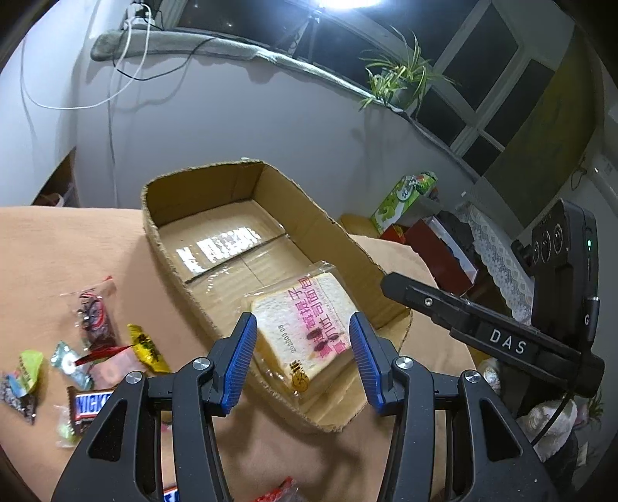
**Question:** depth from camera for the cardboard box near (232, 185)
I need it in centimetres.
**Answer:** 28 cm.

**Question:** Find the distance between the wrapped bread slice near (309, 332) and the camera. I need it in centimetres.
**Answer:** 18 cm.

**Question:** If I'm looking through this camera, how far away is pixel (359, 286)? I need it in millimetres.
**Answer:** 266 mm.

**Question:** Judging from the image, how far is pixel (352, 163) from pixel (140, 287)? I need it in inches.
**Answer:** 28 in.

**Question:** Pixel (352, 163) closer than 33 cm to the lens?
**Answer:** Nope.

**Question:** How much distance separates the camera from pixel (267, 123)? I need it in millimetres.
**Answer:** 553 mm.

